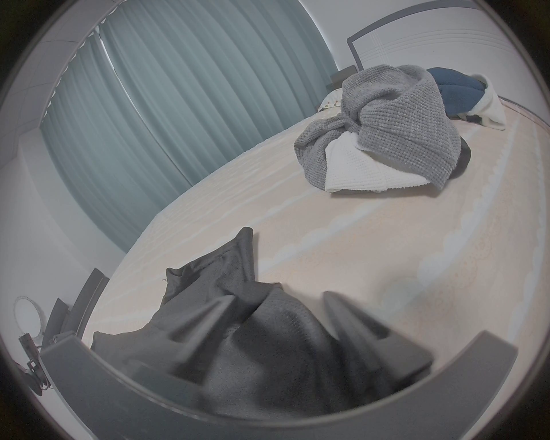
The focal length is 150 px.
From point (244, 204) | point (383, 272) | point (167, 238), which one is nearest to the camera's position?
point (383, 272)

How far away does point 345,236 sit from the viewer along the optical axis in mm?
111

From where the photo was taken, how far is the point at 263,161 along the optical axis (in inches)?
16.60

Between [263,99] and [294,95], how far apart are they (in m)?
0.265

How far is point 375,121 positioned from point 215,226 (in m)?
0.250

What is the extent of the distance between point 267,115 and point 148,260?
1262 mm

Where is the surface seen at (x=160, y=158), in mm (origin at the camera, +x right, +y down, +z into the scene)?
(-1032, -554, 1082)

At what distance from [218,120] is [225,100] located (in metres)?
0.176

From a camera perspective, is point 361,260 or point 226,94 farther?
point 226,94

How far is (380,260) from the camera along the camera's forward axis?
8.4 cm

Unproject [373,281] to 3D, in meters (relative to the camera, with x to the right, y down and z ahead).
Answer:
(0.061, 0.038, 0.078)

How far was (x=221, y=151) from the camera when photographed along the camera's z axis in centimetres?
117.3

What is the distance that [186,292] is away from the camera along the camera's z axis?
0.112m

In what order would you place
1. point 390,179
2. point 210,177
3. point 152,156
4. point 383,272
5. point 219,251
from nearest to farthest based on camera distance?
1. point 383,272
2. point 390,179
3. point 219,251
4. point 210,177
5. point 152,156

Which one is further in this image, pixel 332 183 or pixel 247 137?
pixel 247 137

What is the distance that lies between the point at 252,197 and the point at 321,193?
12.7 cm

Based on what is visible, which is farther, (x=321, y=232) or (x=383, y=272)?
(x=321, y=232)

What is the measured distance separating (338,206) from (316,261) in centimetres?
6.3

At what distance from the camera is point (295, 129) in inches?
25.08

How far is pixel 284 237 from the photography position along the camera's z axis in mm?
144

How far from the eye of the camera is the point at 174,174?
119.3 centimetres

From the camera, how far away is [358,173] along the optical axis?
4.88 inches

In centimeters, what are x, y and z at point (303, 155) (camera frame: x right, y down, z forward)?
(4.6, -10.4, 22.7)
